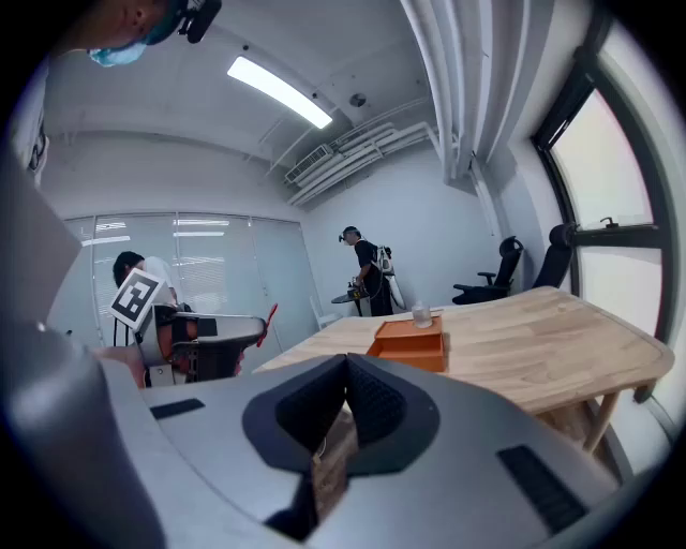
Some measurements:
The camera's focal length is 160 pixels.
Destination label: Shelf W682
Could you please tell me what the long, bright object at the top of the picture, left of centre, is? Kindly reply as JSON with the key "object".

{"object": "ceiling light"}

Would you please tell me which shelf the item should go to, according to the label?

Shelf W682

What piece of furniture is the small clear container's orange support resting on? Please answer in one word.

Table

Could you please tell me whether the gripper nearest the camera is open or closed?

The gripper looks nearly closed, with its tips together or almost touching.

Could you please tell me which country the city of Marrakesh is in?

Marrakesh is in Morocco.

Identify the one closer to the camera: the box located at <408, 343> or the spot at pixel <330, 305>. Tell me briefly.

Should be the box located at <408, 343>.

